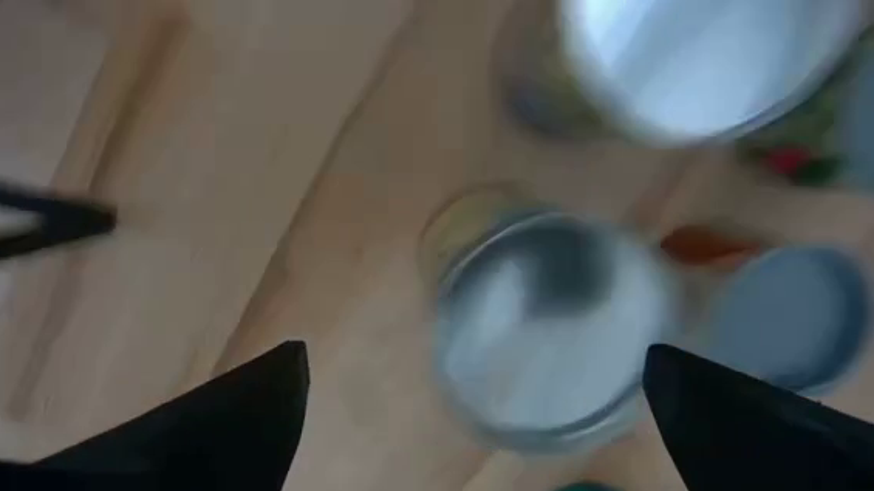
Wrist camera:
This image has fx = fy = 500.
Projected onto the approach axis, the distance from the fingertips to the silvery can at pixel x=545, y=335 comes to 3.0 cm.
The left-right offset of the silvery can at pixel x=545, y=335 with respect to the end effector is 1.9 cm to the right.
